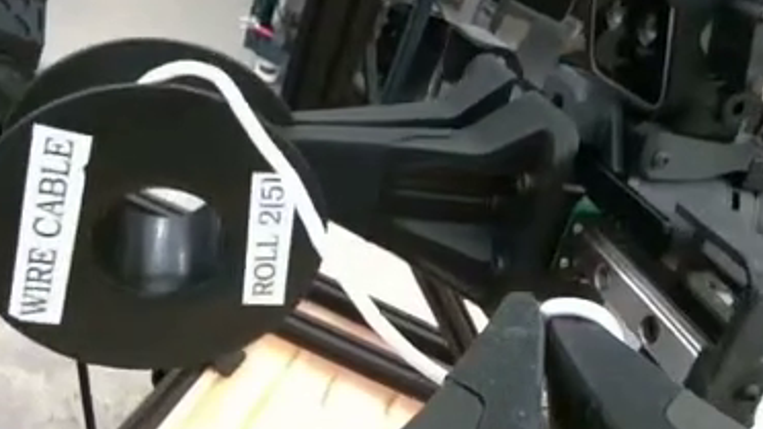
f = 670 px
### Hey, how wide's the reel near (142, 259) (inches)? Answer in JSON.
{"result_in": 2.6}

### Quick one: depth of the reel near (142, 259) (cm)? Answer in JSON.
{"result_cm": 14.5}

